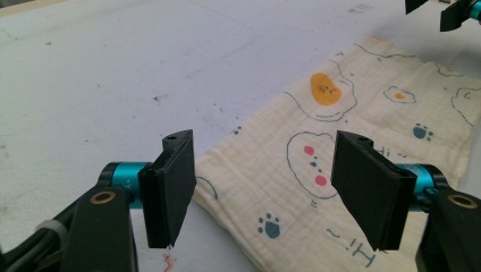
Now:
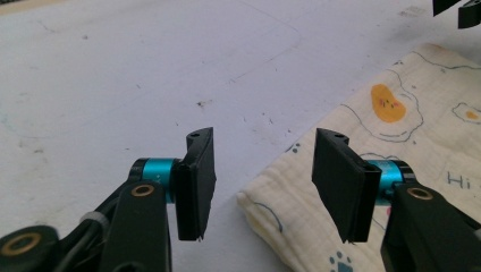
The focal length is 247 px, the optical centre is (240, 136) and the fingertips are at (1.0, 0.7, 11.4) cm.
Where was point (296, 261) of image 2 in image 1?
[229, 222]
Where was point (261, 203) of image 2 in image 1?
[200, 176]
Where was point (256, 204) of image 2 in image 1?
[197, 178]
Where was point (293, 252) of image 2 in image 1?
[227, 215]
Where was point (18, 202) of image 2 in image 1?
out of view
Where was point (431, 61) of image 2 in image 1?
[369, 51]
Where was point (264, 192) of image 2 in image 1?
[204, 167]
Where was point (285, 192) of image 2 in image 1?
[224, 167]
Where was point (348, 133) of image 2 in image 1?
[287, 115]
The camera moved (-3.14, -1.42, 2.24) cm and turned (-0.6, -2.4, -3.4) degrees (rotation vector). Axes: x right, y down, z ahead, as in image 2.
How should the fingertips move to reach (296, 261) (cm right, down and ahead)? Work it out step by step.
Same point in image 1: (229, 222)
Lens distortion: small
Without the rotation = (229, 222) rotated by (0.6, 2.4, 3.4) degrees = (234, 218)
Shift in x = 234 - 296 = -62 px
Pixels from centre = 234 - 240 = -6 px
Depth = (focal length * move right - pixels from centre * move ahead) / shift = (247 * (-3.14) - (-6) * 2.24) / (-62) = (-775.58 - (-13.44)) / (-62) = -762.14 / (-62) = 12.3 cm
Right of the camera = (x - centre x) * depth / focal length = (296 - 240) * 12.3 / 247 = 2.8 cm
Down from the camera = (y - centre y) * depth / focal length = (261 - 136) * 12.3 / 247 = 6.2 cm
Offset = (right, down, depth) - fingertips = (2.8, 6.2, 12.3) - (1.0, 0.7, 11.4) = (1.8, 5.5, 0.9) cm
Between the fingers? no
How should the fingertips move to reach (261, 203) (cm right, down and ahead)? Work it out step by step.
Same point in image 1: (200, 176)
Lens distortion: small
Without the rotation = (200, 176) rotated by (0.6, 2.4, 3.4) degrees = (208, 171)
Shift in x = 208 - 261 = -53 px
Pixels from centre = 208 - 240 = -32 px
Depth = (focal length * move right - pixels from centre * move ahead) / shift = (247 * (-3.14) - (-32) * 2.24) / (-53) = (-775.58 - (-71.68)) / (-53) = -703.9 / (-53) = 13.3 cm
Right of the camera = (x - centre x) * depth / focal length = (261 - 240) * 13.3 / 247 = 1.1 cm
Down from the camera = (y - centre y) * depth / focal length = (203 - 136) * 13.3 / 247 = 3.6 cm
Offset = (right, down, depth) - fingertips = (1.1, 3.6, 13.3) - (1.0, 0.7, 11.4) = (0.1, 2.9, 1.9) cm
Between the fingers? no
